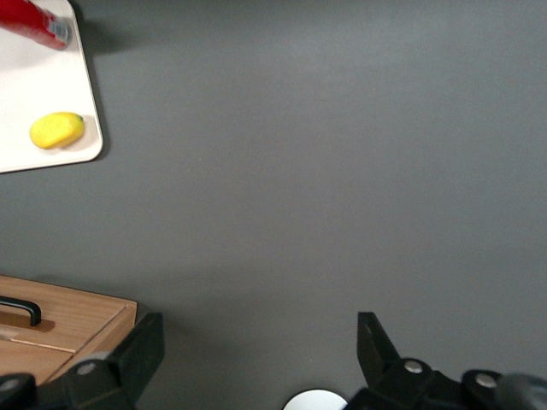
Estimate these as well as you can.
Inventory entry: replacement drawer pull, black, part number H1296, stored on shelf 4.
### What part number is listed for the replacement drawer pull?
The part number listed is H1296.

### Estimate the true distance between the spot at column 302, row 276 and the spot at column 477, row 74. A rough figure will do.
Somewhere around 0.46 meters.

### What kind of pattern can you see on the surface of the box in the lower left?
It has a light brown wood grain pattern.

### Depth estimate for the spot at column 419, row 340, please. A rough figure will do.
The depth is 0.63 meters.

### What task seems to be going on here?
Tabletop object manipulation

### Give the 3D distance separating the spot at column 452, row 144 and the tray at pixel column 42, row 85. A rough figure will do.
Just about 0.70 meters.

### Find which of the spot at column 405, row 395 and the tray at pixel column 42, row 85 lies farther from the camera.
It's the tray at pixel column 42, row 85.

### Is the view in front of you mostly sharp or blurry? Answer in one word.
Sharp

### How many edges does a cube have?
A cube has twelve edges.

